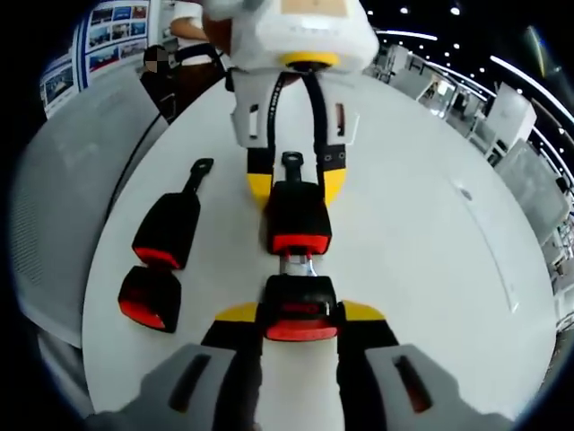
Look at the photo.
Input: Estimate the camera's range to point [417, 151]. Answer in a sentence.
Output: I'd estimate 335 mm.
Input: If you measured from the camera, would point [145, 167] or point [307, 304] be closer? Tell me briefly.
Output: Looks like point [307, 304].
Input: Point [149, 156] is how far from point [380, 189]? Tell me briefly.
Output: Somewhere around 368 mm.
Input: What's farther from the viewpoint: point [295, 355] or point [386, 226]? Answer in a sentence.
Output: Point [386, 226] is deeper.
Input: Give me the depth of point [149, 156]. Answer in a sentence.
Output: It's 241 mm away.
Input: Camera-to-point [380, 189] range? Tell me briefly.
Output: 233 mm, roughly.
